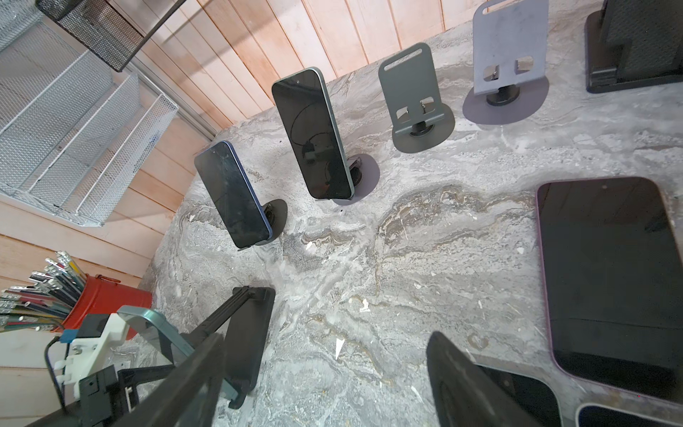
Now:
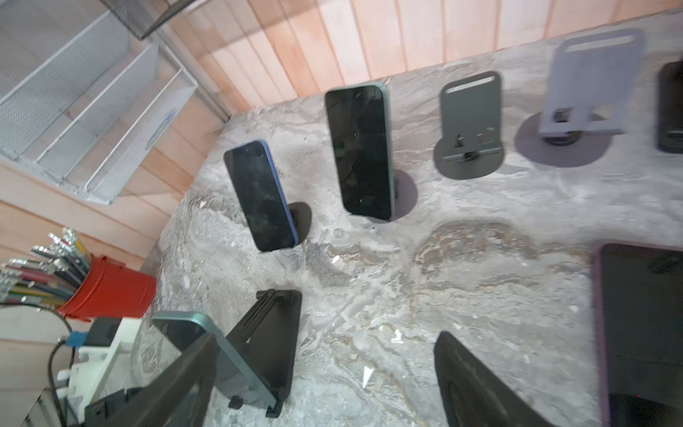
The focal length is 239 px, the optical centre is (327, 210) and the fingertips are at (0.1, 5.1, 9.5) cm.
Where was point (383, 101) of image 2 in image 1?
[320, 82]
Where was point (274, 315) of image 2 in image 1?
[250, 308]
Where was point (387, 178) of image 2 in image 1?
[340, 157]
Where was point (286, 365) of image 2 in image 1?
[253, 357]
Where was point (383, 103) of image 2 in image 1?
[320, 83]
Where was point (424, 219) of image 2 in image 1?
[386, 194]
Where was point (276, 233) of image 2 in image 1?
[248, 227]
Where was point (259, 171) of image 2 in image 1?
[227, 170]
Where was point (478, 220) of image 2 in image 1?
[433, 185]
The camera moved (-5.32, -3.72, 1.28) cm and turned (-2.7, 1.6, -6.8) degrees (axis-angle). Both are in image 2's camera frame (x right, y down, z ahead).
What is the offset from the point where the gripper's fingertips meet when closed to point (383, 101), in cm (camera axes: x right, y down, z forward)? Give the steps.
Match in image 1: (320, 82)
Lens distortion: small
With the camera's turn undone = (320, 82) rotated by (2.7, -1.6, 6.8) degrees = (329, 67)
Shift in x = 329 - 383 = -54 px
Pixels from centre = 329 - 327 = 2 px
Depth = (focal length * move right - pixels from centre * move ahead) / shift = (239 * (-5.32) - 2 * 1.28) / (-54) = (-1271.48 - 2.56) / (-54) = -1274.04 / (-54) = 23.6 cm
Right of the camera ~ 5.5 cm
Down from the camera ~ -10.0 cm
From the fingertips = (right, down, depth) - fingertips = (5.5, -10.0, 23.6) - (0.1, 5.1, 9.5) = (5.4, -15.1, 14.1) cm
Is that point where the fingertips would close? no
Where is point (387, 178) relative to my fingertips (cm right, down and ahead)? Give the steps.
Match in image 1: (340, 157)
Lens distortion: small
With the camera's turn undone = (340, 157) rotated by (2.7, -1.6, 6.8) degrees = (340, 147)
Shift in x = 340 - 387 = -47 px
Pixels from centre = 340 - 327 = 13 px
Depth = (focal length * move right - pixels from centre * move ahead) / shift = (239 * (-5.32) - 13 * 1.28) / (-47) = (-1271.48 - 16.64) / (-47) = -1288.12 / (-47) = 27.4 cm
Right of the camera ~ 6.9 cm
Down from the camera ~ -3.4 cm
From the fingertips = (right, down, depth) - fingertips = (6.9, -3.4, 27.4) - (0.1, 5.1, 9.5) = (6.8, -8.5, 17.9) cm
Is that point where the fingertips would close? no
